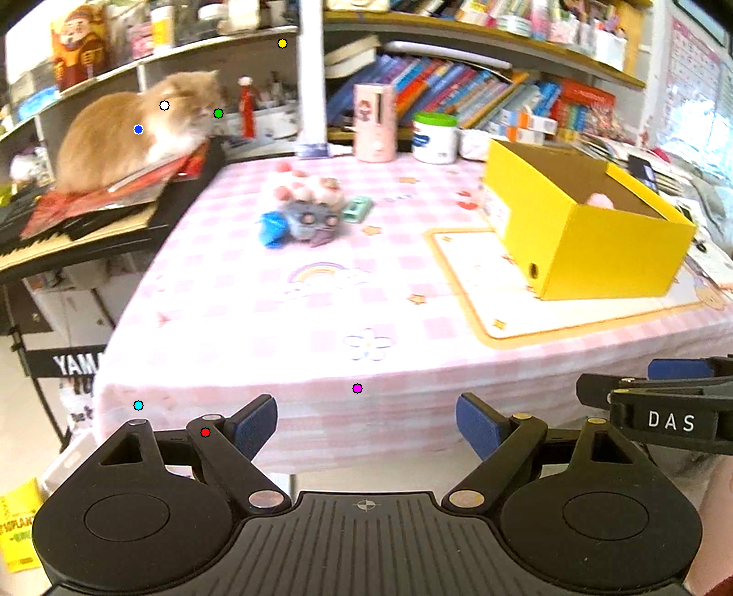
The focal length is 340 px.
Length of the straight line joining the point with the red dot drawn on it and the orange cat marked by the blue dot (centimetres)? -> The distance separating the point with the red dot drawn on it and the orange cat marked by the blue dot is roughly 68.8 cm.
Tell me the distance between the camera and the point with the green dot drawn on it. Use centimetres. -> The estimated depth of the point with the green dot drawn on it from the camera is 58.7 cm.
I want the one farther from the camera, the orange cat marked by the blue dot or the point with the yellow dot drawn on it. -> Between the orange cat marked by the blue dot and the point with the yellow dot drawn on it, the greater distance from the camera belongs to the point with the yellow dot drawn on it.
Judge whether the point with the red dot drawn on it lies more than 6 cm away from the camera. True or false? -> True
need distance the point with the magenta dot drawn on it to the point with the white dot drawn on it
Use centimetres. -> The straight-line distance between the point with the magenta dot drawn on it and the point with the white dot drawn on it is 62.7 cm.
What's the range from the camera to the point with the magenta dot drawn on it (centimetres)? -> The camera sees the point with the magenta dot drawn on it at a depth of 27.7 cm.
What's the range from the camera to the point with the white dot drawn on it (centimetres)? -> The estimated depth of the point with the white dot drawn on it from the camera is 47.4 cm.
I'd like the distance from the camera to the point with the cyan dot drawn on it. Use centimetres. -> The distance from the camera to the point with the cyan dot drawn on it is 26.8 cm.
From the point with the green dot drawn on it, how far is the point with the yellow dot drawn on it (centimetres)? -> The real-world distance between the point with the green dot drawn on it and the point with the yellow dot drawn on it is approximately 35.7 cm.
